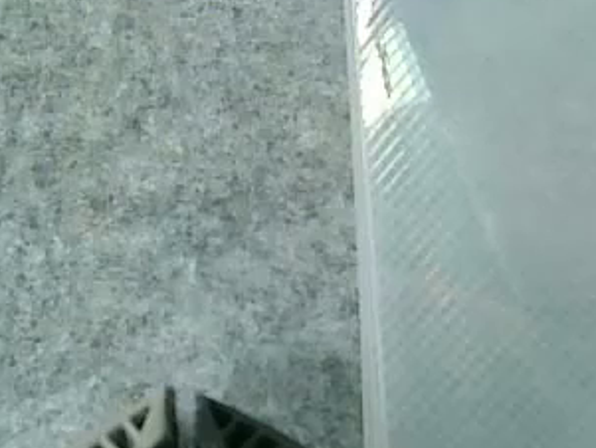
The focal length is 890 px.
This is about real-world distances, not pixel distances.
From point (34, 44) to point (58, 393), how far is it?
0.227ft

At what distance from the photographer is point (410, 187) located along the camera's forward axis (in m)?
0.163

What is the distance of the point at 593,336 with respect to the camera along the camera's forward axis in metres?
0.153

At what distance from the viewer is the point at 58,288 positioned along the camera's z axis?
6.29 inches

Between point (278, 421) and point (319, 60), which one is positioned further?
point (319, 60)

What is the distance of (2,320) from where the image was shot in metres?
0.158

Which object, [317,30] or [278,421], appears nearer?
[278,421]

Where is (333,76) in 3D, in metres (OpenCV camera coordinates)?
(0.007, -0.028, 0.171)

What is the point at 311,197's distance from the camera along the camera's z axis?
6.42 inches

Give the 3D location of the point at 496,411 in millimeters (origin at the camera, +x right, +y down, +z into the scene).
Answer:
(33, 31, 150)

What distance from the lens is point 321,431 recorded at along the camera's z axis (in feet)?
0.492

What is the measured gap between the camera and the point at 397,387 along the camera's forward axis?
0.152 m

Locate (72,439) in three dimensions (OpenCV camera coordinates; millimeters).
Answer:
(-39, 37, 151)

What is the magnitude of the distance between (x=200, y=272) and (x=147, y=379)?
2.1cm

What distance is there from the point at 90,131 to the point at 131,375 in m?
0.048

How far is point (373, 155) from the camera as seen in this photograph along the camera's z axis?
165 mm

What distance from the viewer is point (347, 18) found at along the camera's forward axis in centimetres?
17.4

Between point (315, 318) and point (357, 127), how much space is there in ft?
0.120

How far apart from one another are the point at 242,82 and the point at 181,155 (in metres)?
0.018

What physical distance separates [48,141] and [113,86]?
0.016 meters
